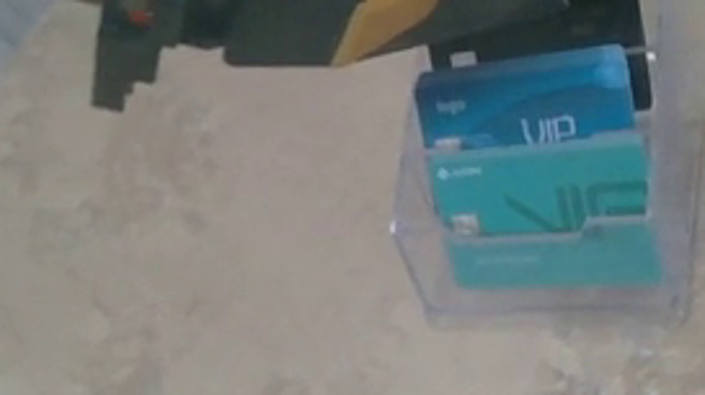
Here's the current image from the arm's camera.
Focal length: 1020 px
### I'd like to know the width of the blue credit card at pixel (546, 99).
3 cm

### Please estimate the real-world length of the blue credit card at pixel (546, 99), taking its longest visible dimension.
9 cm

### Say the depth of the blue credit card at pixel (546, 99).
38 cm

